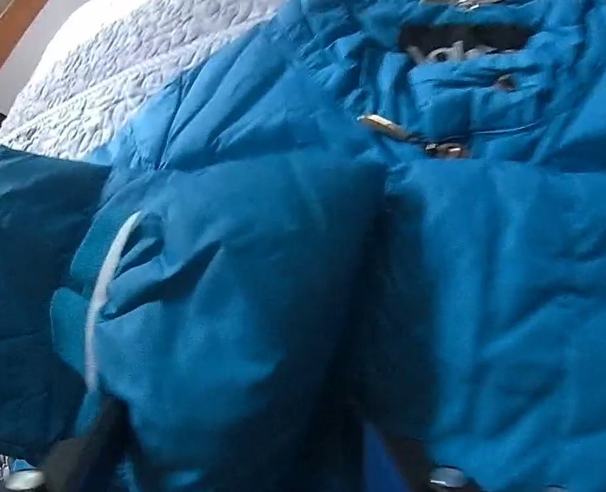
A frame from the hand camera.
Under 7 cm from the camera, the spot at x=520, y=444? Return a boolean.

false

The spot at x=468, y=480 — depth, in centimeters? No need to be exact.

7 cm

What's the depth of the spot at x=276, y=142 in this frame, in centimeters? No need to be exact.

18 cm

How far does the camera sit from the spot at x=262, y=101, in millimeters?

195 mm

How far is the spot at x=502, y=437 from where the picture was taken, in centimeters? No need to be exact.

9 cm

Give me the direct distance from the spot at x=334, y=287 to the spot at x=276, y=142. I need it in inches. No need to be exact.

4 in

